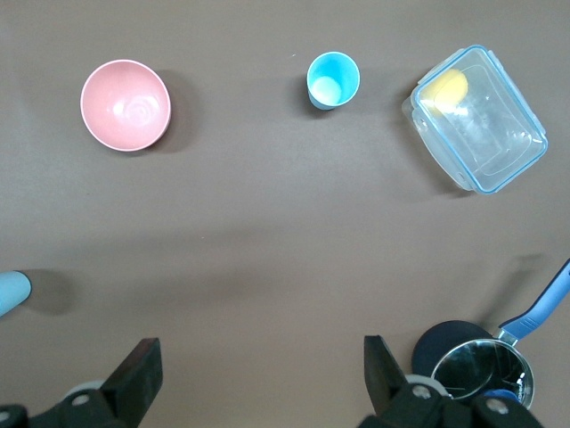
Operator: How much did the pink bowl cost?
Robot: Can't tell from the photo.
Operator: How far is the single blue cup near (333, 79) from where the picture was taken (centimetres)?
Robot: 55.8 centimeters
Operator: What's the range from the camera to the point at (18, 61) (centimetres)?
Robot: 55.3 centimeters
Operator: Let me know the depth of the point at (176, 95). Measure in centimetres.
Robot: 56.4 centimeters
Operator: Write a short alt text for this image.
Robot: Kitchen items spread out on a plain surface in front of a robot gripper.
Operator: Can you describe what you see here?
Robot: A pink bowl, a blue cup, a clear lidded container with something yellow inside, a blue-handled pot and part of a light blue object sit on a grayish-brown surface, with your dark gripper fingers at the bottom.
